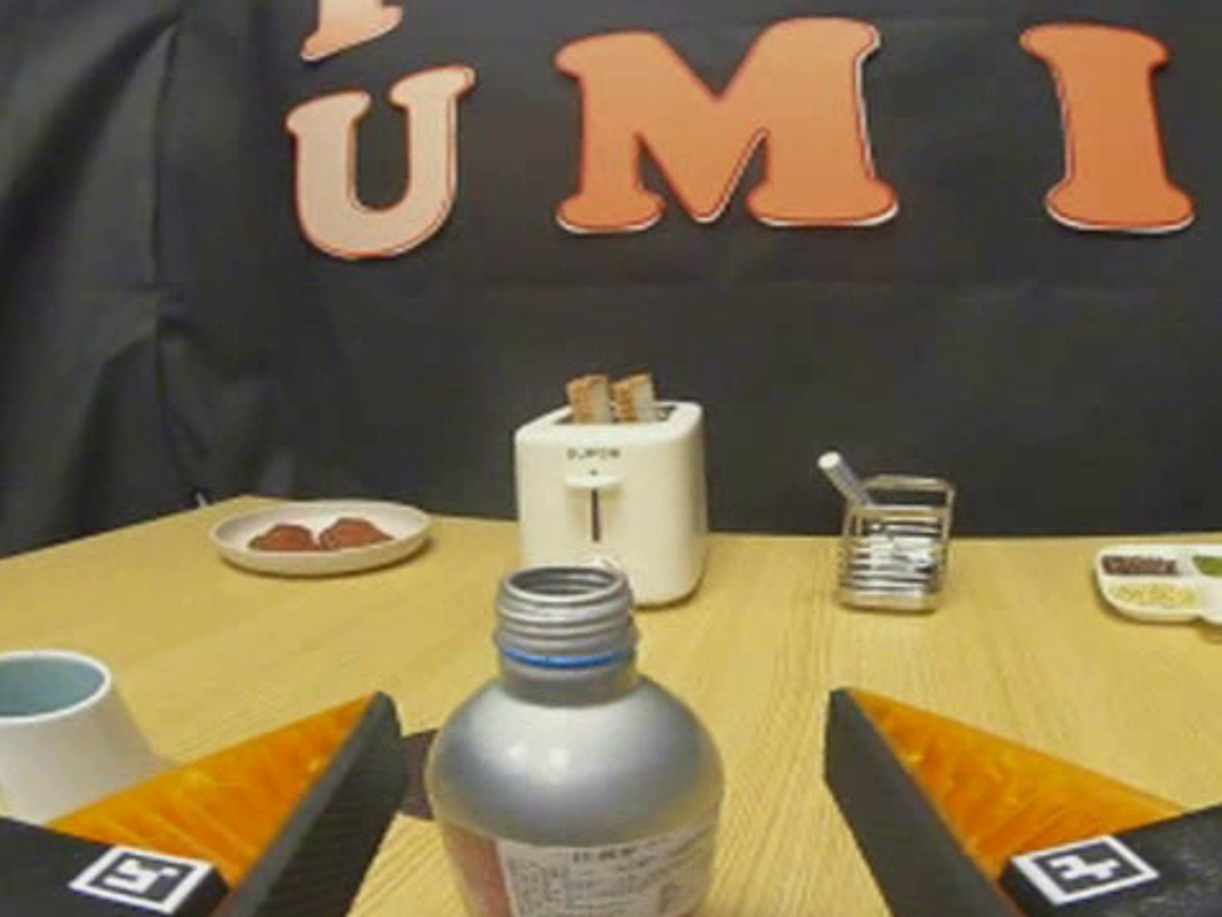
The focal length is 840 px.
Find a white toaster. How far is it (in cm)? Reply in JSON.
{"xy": [605, 477], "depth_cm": 61.7}
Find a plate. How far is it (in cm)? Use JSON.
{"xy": [367, 508], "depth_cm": 91.1}
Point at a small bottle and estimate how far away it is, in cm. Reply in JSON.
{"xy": [572, 759], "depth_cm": 17.7}
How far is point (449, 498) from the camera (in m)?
1.100
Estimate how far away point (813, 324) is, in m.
0.906
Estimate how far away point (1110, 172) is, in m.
0.762
